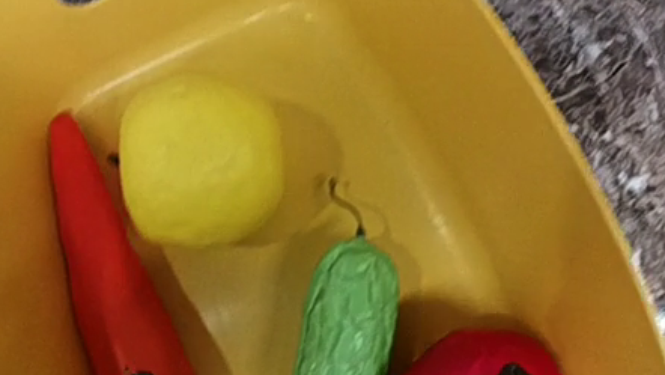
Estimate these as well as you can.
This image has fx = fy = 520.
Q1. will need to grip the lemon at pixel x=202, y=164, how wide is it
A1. 6.6 cm.

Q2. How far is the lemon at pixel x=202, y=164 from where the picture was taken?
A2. 19.4 cm.

